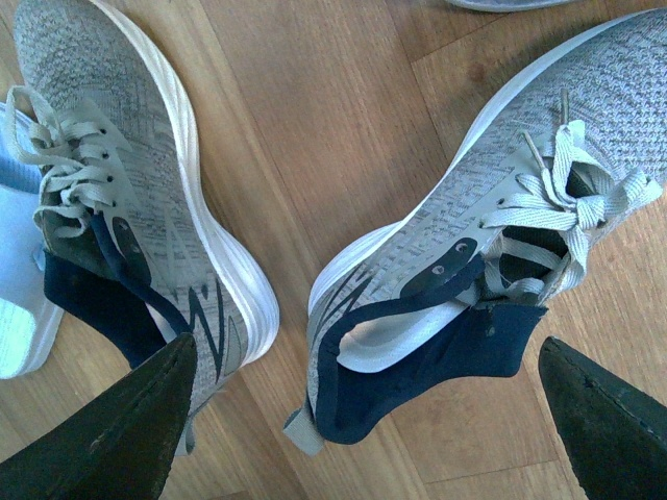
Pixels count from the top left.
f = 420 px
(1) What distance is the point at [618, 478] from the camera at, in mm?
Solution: Around 76mm
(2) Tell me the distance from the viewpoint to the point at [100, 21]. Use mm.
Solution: Around 237mm
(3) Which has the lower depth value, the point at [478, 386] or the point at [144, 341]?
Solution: The point at [144, 341]
